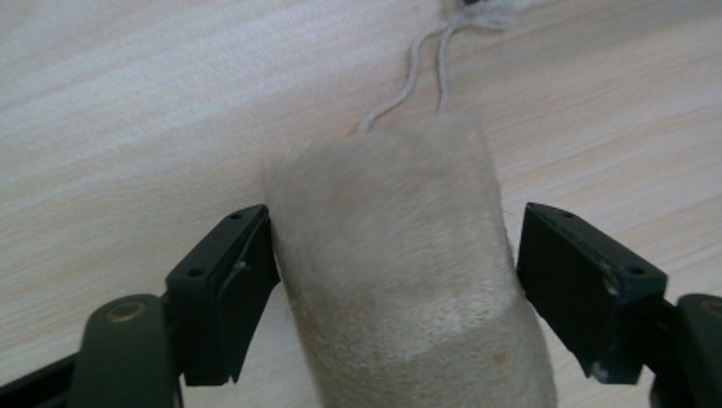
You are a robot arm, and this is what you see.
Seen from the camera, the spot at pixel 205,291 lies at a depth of 64 mm.
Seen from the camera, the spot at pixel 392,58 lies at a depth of 121 mm.
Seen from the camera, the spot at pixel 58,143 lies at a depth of 110 mm.
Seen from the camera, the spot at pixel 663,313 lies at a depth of 65 mm.
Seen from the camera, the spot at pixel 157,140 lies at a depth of 115 mm.
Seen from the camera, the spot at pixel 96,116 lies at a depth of 110 mm.
